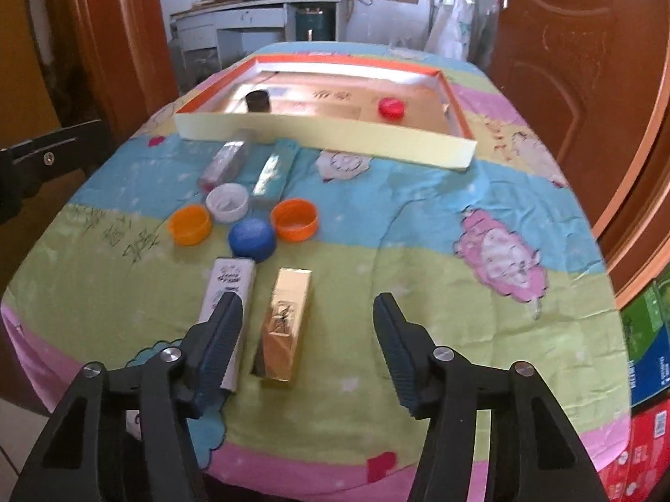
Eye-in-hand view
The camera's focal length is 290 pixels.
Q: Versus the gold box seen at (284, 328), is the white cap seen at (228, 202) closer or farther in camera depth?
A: farther
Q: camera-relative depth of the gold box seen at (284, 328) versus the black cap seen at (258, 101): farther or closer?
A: closer
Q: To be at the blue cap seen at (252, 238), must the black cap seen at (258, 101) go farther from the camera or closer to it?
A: closer
